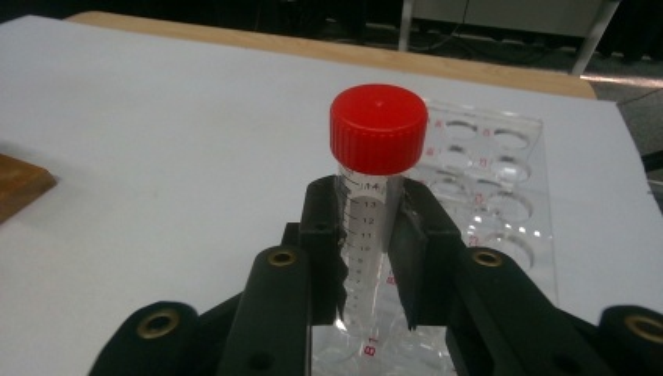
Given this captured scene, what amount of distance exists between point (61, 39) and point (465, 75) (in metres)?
0.53

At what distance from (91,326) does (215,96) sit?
23.4cm

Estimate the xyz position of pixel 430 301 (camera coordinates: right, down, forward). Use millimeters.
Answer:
(22, 25, 75)

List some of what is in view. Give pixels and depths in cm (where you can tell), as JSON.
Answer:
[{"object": "red-capped tube", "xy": [377, 130], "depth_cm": 5.5}, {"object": "clear plastic rack", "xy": [501, 180]}]

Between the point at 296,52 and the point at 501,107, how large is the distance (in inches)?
10.72

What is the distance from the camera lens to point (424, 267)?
7.2 centimetres

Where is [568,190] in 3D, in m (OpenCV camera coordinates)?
(0.168, 0.002, 0.238)

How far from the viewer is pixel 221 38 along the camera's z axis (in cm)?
50.0

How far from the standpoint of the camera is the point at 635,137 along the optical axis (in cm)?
127.9

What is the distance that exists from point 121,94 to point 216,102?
0.11 metres

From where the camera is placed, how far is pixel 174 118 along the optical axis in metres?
0.32

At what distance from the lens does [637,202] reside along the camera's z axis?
0.23 m

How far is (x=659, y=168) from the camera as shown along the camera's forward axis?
101.0 cm

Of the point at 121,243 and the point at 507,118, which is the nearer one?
the point at 507,118

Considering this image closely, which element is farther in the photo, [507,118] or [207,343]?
[507,118]

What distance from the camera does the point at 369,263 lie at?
0.284 feet

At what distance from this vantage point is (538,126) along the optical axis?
17.1cm

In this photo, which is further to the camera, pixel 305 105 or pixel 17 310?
pixel 305 105
